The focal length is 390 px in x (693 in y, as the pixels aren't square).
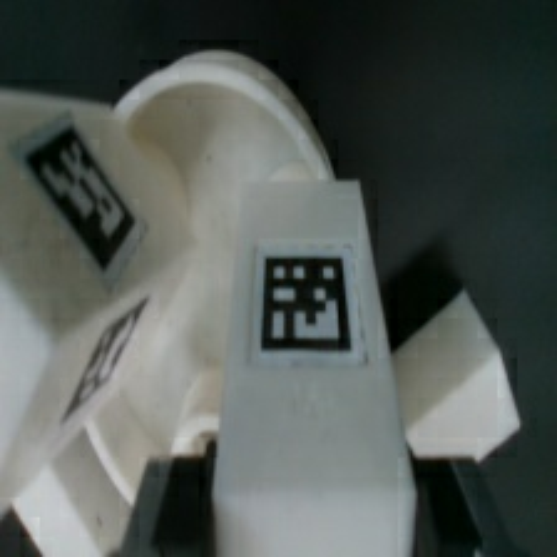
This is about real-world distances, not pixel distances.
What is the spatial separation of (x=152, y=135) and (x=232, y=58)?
0.036 meters

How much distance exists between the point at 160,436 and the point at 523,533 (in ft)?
0.563

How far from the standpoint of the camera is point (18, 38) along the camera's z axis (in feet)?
0.466

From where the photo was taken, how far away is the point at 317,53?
0.141 metres

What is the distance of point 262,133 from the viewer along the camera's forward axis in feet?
0.478

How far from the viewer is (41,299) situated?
94 millimetres

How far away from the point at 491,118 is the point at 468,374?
5.5 cm

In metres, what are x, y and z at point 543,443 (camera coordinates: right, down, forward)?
(0.116, 0.043, 0.175)

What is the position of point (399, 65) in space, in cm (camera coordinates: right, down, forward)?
(4.2, -4.2, 14.2)

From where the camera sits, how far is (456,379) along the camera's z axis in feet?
0.441

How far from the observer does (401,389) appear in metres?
0.149

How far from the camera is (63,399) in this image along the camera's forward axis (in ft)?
0.356

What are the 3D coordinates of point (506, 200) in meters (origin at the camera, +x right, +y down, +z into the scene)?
(0.086, -0.016, 0.152)

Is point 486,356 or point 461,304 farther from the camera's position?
point 461,304

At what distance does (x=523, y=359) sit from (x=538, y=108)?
0.194ft

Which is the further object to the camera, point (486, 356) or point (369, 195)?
point (369, 195)

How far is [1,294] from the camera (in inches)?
3.49

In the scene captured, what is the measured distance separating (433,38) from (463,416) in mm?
75

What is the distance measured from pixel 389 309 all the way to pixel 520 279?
52 mm

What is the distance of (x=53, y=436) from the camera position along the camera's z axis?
0.113 m
